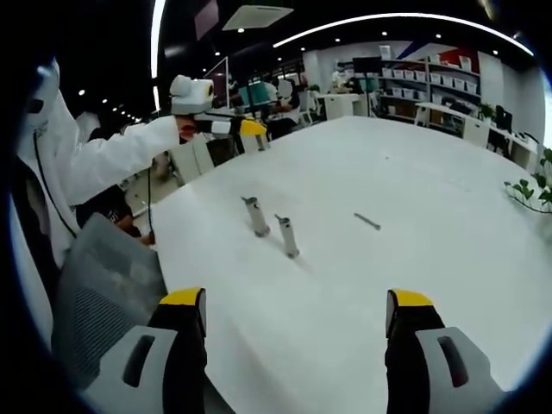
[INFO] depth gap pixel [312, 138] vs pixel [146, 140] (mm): 454
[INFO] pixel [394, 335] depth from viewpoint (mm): 68
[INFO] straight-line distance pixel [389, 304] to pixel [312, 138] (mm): 691
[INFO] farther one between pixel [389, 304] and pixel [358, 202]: pixel [358, 202]
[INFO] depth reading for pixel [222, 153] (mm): 2071
